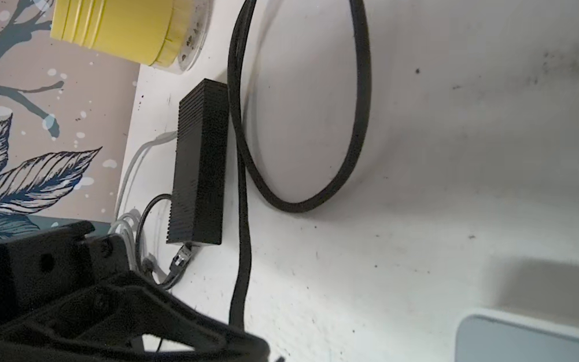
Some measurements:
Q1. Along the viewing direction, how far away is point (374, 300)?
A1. It's about 19.5 cm away.

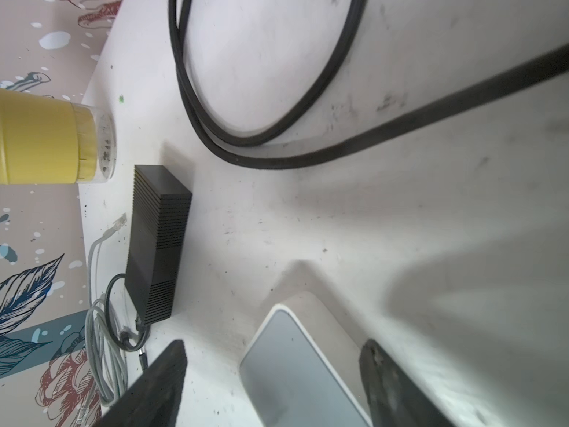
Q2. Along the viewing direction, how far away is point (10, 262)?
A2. It's about 52.6 cm away.

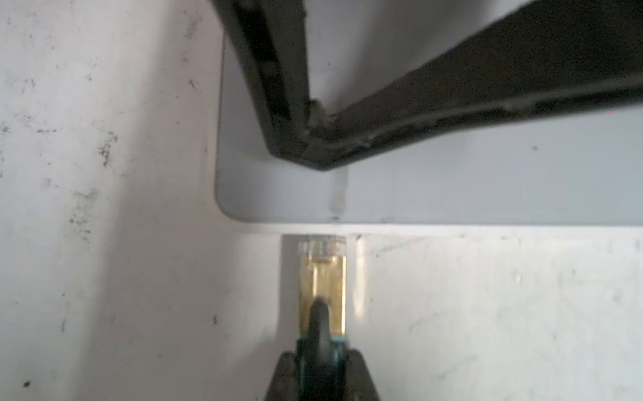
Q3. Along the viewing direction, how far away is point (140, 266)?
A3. It's about 12.5 cm away.

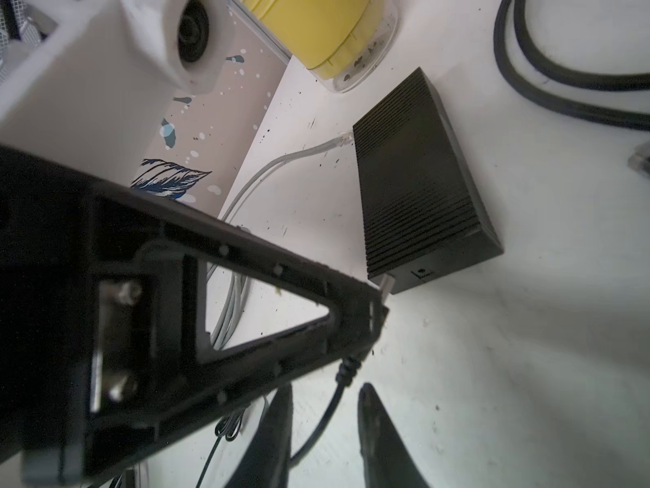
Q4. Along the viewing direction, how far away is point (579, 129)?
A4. It's about 13.3 cm away.

